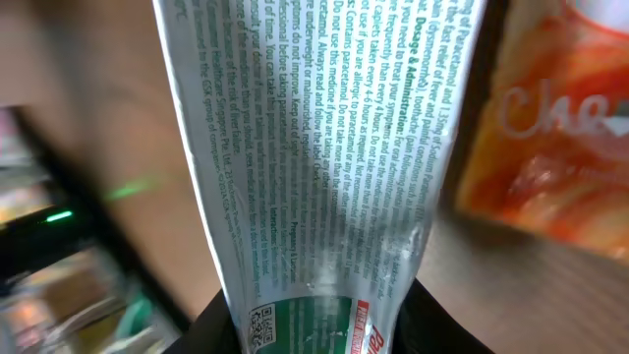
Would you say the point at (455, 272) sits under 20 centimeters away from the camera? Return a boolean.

true

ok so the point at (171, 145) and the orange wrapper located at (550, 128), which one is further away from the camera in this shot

I'd go with the point at (171, 145).

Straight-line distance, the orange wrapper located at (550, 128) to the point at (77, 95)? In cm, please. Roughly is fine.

Around 37 centimeters.

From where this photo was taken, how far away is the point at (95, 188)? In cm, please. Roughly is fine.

Its depth is about 37 centimeters.

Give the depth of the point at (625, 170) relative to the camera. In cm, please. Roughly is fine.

8 centimeters or so.

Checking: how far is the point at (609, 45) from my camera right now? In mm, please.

Estimated at 79 millimeters.

